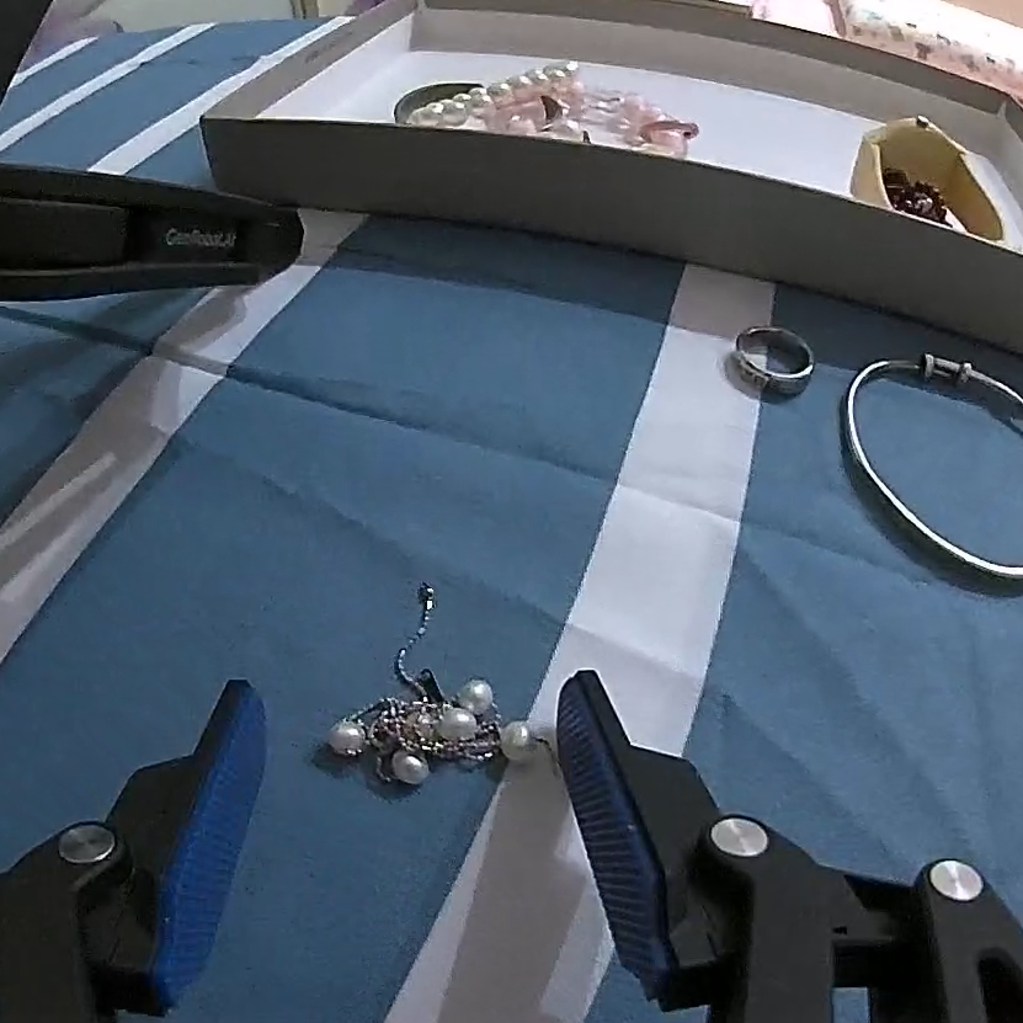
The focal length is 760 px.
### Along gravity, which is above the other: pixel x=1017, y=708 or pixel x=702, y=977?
Pixel x=702, y=977.

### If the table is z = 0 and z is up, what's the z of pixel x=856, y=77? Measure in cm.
Around 2 cm.

